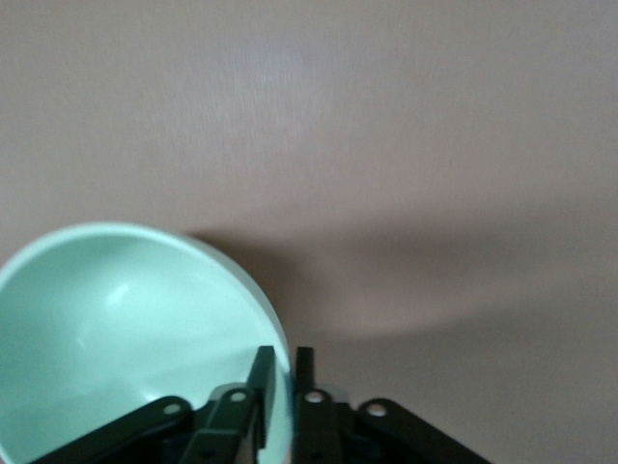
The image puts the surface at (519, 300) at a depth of 182mm.
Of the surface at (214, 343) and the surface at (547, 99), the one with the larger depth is the surface at (214, 343).
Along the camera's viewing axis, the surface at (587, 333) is 181mm out.
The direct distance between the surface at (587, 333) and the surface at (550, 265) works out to 39mm.
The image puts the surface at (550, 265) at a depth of 178mm.
